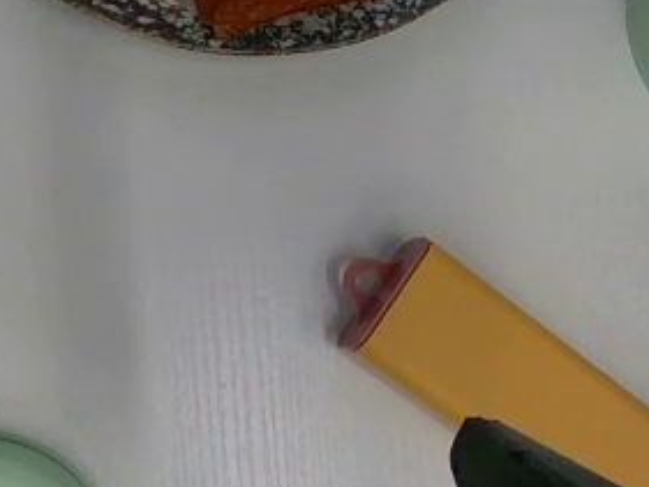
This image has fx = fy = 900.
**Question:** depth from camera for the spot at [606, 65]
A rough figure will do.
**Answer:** Roughly 0.39 m

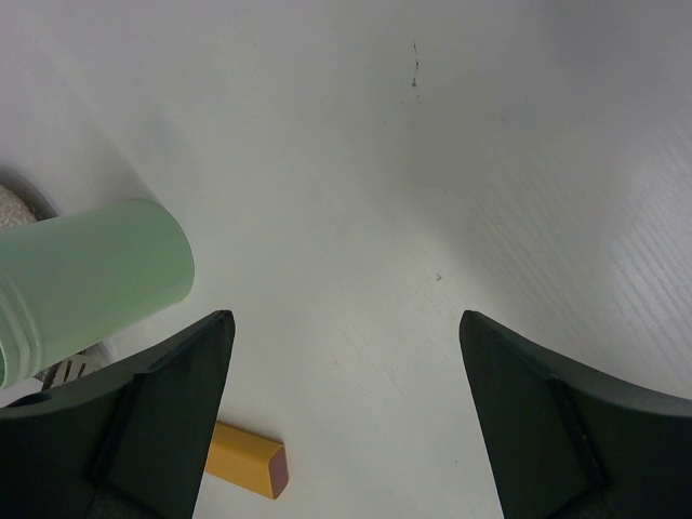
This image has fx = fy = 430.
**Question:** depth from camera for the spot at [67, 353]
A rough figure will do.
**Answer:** Roughly 0.30 m

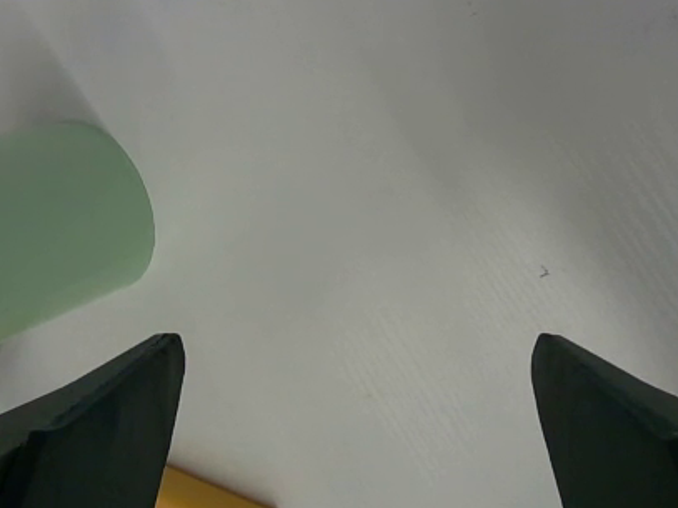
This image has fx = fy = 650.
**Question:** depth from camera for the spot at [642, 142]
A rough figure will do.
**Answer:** Roughly 0.23 m

